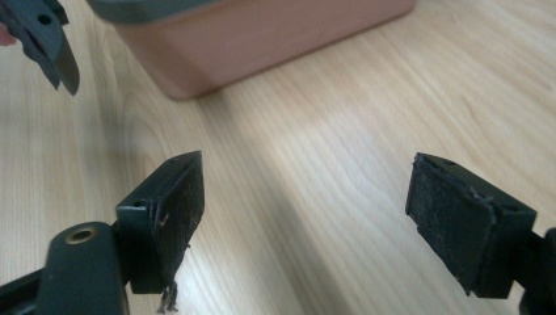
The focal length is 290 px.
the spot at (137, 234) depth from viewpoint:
64 mm.
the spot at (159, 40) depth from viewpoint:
179 mm.
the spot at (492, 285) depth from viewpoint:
67 mm.
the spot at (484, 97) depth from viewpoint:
208 mm.
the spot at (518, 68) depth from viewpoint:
220 mm.
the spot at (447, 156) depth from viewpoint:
187 mm.
